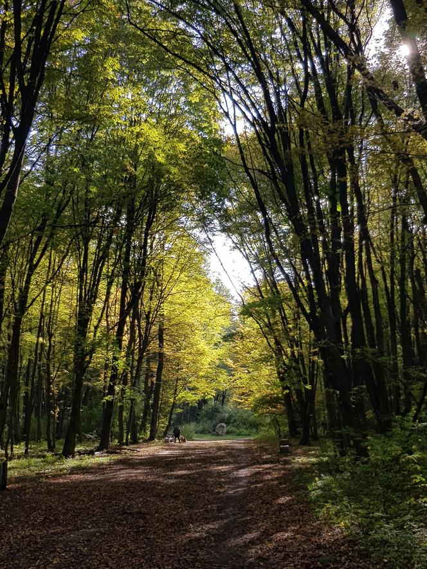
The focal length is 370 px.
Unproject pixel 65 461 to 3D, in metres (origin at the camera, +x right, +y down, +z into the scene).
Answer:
(-4.64, 5.56, 11.76)

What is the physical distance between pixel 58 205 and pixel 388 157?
9.66 m

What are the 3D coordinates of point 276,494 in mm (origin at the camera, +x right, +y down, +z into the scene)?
(1257, 4162, 7418)

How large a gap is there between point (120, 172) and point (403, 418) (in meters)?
9.88

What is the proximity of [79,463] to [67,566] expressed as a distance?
781 cm

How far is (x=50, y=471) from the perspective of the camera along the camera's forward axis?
33.5ft

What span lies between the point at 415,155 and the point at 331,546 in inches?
188

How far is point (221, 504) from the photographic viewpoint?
693 centimetres

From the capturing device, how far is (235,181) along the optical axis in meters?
13.1

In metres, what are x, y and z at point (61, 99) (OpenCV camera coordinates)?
(-3.56, -4.34, 8.76)

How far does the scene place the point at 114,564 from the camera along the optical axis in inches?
170

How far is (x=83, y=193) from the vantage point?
12.0 m

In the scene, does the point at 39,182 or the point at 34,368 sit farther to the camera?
the point at 34,368

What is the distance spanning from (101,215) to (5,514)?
910cm

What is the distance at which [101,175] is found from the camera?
1010 centimetres

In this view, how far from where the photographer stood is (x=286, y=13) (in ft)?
27.1

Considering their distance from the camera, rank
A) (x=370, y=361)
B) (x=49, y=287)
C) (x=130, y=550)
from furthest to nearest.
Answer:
1. (x=49, y=287)
2. (x=370, y=361)
3. (x=130, y=550)

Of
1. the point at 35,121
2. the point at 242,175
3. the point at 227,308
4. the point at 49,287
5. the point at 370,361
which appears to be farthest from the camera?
the point at 227,308

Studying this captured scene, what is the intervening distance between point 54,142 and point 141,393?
10.3 m

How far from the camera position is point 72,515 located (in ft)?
20.3

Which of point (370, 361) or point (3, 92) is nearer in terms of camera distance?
point (3, 92)

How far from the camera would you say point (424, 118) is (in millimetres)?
4668

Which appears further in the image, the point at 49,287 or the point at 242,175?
the point at 49,287
